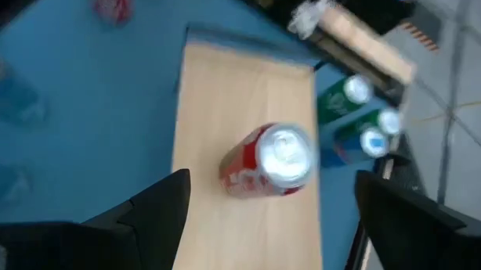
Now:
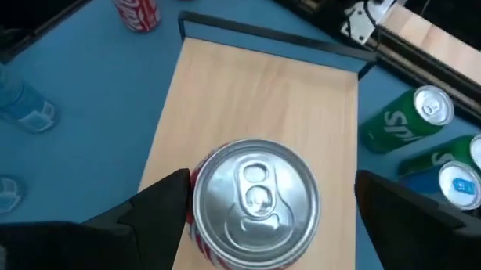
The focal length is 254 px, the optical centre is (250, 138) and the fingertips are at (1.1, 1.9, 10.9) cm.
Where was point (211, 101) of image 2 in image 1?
[213, 96]
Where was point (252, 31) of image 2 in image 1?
[237, 38]
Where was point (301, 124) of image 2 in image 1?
[277, 110]
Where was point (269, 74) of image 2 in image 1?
[252, 73]
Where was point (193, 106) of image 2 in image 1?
[200, 102]
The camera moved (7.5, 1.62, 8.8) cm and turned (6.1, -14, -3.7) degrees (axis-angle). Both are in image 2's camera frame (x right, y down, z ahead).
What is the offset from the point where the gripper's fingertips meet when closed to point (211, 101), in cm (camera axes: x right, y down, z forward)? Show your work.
Same point in image 1: (213, 96)
Lens distortion: small
Corrected for the turn = (213, 96) rotated by (-6.1, 14, 3.7) degrees = (277, 123)
Disparity in x = 277 - 211 = 66 px
Pixels from centre = 277 - 250 = 27 px
Depth = (focal length * move right - pixels from centre * move ahead) / disparity = (254 * 7.5 - 27 * 8.8) / 66 = (1905 - 237.6) / 66 = 1667.4 / 66 = 25.3 cm
Right of the camera = (x - centre x) * depth / focal length = (211 - 250) * 25.3 / 254 = -3.9 cm
Down from the camera = (y - centre y) * depth / focal length = (101 - 138) * 25.3 / 254 = -3.7 cm
Offset = (right, down, depth) - fingertips = (-3.9, -3.7, 25.3) - (1.1, 1.9, 10.9) = (-5.0, -5.6, 14.4) cm
Would closing now pinch that exact spot? no
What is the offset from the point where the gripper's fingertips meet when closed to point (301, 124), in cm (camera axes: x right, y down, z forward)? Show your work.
Same point in image 1: (277, 110)
Lens distortion: small
Corrected for the turn = (277, 110) rotated by (-6.1, 14, 3.7) degrees = (343, 140)
Disparity in x = 343 - 301 = 42 px
Pixels from centre = 343 - 250 = 93 px
Depth = (focal length * move right - pixels from centre * move ahead) / disparity = (254 * 7.5 - 93 * 8.8) / 42 = (1905 - 818.4) / 42 = 1086.6 / 42 = 25.9 cm
Right of the camera = (x - centre x) * depth / focal length = (301 - 250) * 25.9 / 254 = 5.2 cm
Down from the camera = (y - centre y) * depth / focal length = (124 - 138) * 25.9 / 254 = -1.4 cm
Offset = (right, down, depth) - fingertips = (5.2, -1.4, 25.9) - (1.1, 1.9, 10.9) = (4.1, -3.3, 15.0) cm
Would closing now pinch that exact spot? no
